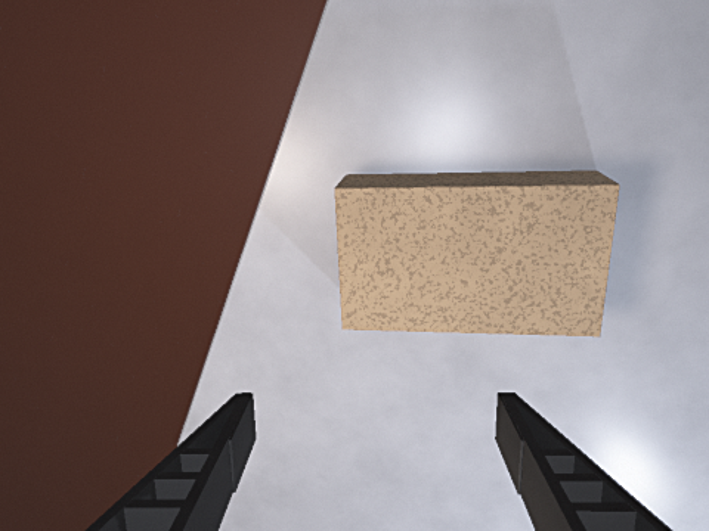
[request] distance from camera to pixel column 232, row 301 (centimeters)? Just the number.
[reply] 50.1
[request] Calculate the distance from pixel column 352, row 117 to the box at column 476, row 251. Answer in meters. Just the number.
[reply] 0.147
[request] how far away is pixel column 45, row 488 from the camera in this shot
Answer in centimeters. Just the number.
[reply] 168.1
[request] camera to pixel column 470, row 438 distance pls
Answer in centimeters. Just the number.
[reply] 51.6
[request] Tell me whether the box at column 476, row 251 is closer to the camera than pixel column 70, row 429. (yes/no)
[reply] Yes
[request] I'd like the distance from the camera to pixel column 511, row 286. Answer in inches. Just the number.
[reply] 15.6
